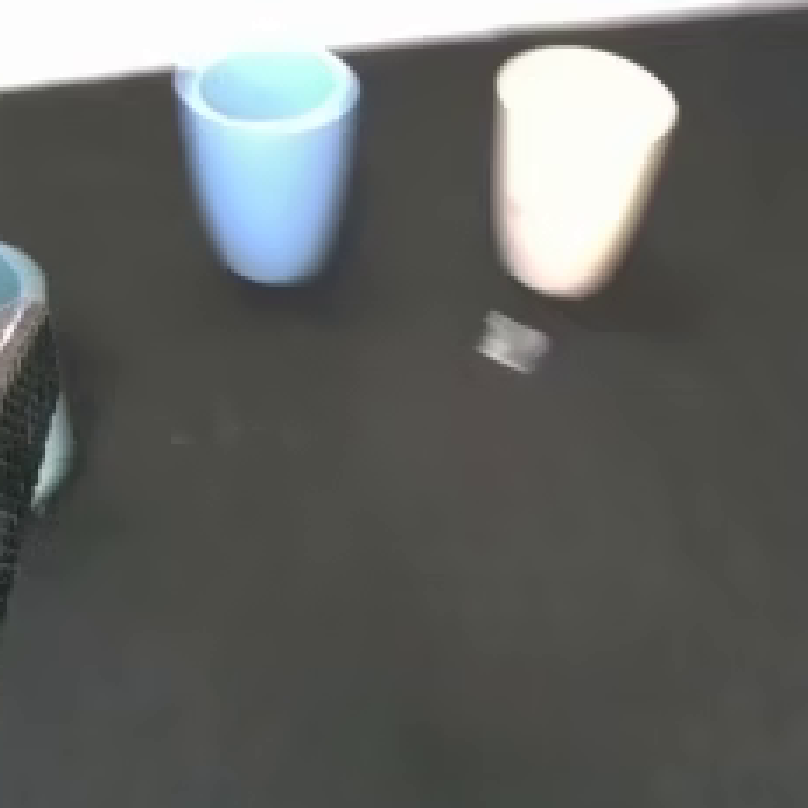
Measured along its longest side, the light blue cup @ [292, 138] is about 112 mm.
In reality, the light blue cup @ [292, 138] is 74 mm wide.
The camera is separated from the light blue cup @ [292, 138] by 499 mm.
